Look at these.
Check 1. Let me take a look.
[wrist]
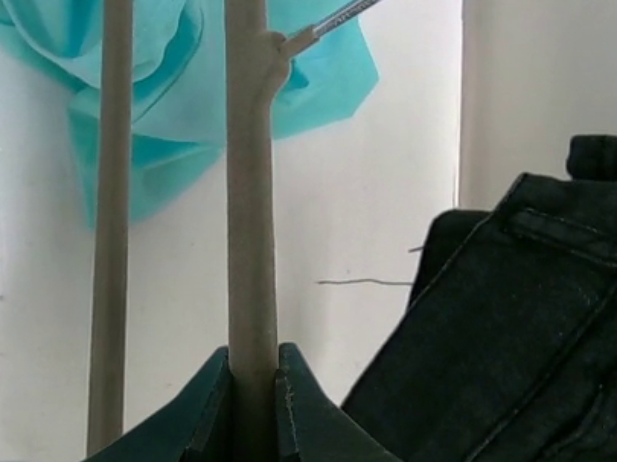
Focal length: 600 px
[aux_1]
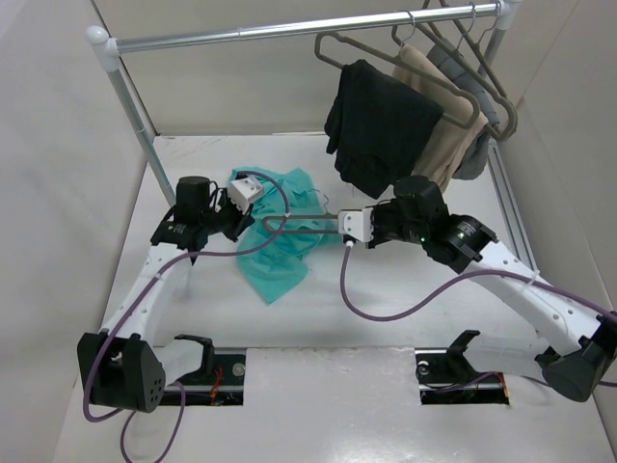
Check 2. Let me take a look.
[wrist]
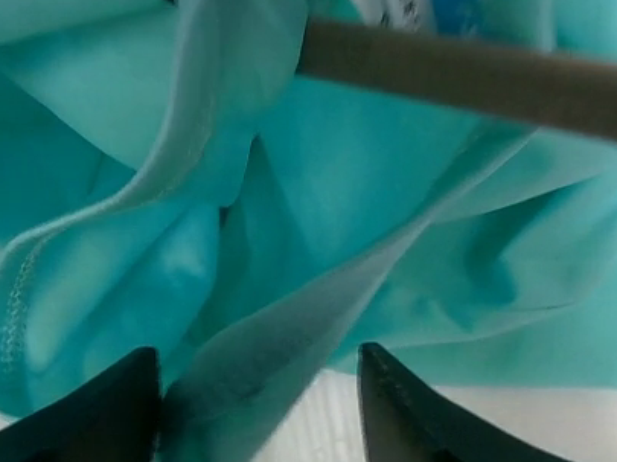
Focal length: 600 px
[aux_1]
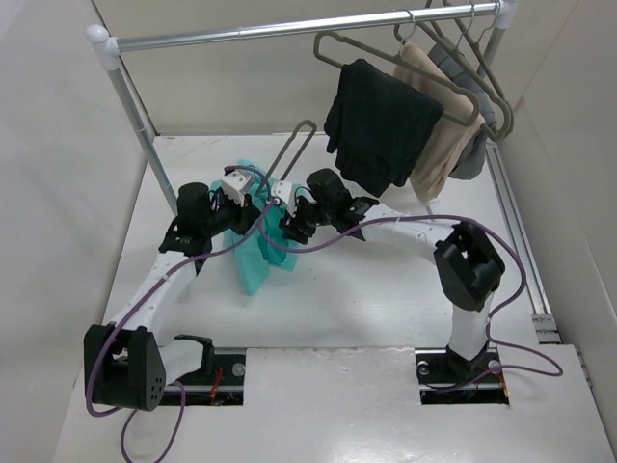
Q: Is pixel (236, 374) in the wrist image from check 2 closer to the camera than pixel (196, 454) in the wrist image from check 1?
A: no
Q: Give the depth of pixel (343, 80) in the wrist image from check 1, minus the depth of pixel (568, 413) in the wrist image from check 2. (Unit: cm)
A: 22.4
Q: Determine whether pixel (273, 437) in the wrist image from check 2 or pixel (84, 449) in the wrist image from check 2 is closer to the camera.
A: pixel (84, 449) in the wrist image from check 2
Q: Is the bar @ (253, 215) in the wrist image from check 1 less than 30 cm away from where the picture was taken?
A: yes
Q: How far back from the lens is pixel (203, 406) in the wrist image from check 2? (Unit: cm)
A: 13.0
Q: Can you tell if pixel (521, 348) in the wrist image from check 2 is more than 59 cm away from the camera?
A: no
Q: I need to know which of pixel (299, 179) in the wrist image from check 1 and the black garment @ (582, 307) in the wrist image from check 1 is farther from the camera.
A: pixel (299, 179) in the wrist image from check 1
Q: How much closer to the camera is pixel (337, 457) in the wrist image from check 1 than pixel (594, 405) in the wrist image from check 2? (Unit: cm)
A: 19.6
